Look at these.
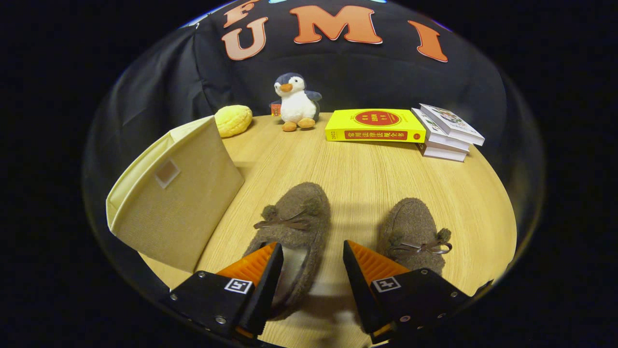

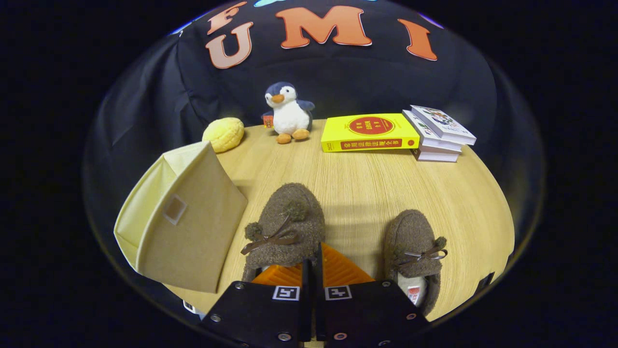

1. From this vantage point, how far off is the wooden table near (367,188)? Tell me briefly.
Close to 0.323 metres.
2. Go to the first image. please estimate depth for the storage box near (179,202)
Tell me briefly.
The storage box near (179,202) sits about 0.162 metres away.
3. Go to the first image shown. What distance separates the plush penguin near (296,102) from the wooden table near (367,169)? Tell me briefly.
Looks like 0.321 metres.
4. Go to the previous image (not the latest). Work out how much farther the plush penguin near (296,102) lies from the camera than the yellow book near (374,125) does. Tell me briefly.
0.078 metres more distance.
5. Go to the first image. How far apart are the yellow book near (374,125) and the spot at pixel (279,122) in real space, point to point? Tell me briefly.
0.370 metres
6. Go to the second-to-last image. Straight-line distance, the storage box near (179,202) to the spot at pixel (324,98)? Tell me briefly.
Close to 0.679 metres.
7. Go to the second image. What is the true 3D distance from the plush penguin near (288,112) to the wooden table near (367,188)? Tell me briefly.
About 0.341 metres.
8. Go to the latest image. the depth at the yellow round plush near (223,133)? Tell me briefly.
Somewhere near 0.457 metres.
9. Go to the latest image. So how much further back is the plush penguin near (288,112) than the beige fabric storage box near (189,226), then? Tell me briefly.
0.283 metres.
